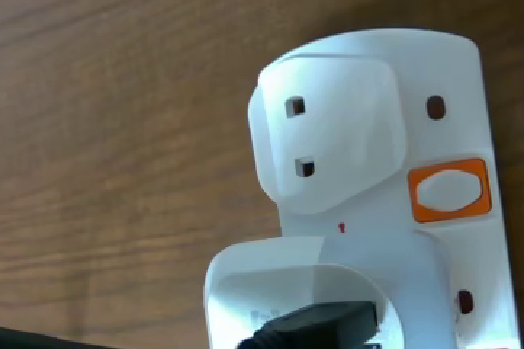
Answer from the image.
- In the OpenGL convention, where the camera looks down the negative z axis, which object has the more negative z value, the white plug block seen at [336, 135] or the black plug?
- The white plug block
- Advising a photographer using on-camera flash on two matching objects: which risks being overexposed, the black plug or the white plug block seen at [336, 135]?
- The black plug
